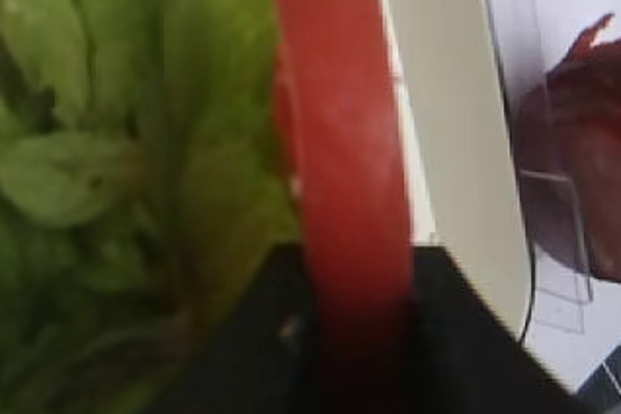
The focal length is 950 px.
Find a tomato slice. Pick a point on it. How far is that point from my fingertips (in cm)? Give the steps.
Where the fingertips would meet: pixel (362, 313), depth ≈ 12.1 cm
Tomato slice: pixel (336, 114), depth ≈ 10.3 cm
Forward = object depth - fingertip depth = 10.3 - 12.1 = -1.8 cm
Right of the fingertips ≈ -0.3 cm
Down from the fingertips ≈ -2.6 cm
Straight-line distance = √(forward² + right² + down²) = √((-1.8)² + (-0.3)² + (-2.6)²) = 3.2 cm
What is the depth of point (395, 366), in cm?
10.7
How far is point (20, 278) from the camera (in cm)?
13.2
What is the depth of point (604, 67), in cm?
25.6
